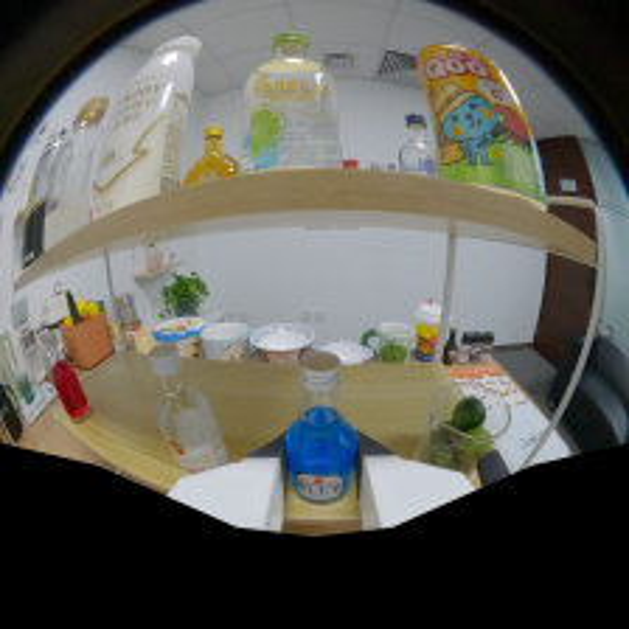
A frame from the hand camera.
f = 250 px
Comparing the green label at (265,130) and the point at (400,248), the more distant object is the point at (400,248).
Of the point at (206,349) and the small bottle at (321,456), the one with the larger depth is the point at (206,349).
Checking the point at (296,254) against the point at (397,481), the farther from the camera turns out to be the point at (296,254).
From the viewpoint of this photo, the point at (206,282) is 199.9 centimetres away.
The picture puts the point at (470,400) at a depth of 13.9 centimetres.
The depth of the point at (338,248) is 186.0 centimetres.
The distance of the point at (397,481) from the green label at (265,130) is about 12.9 centimetres.
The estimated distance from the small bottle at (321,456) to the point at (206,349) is 49.5 centimetres.
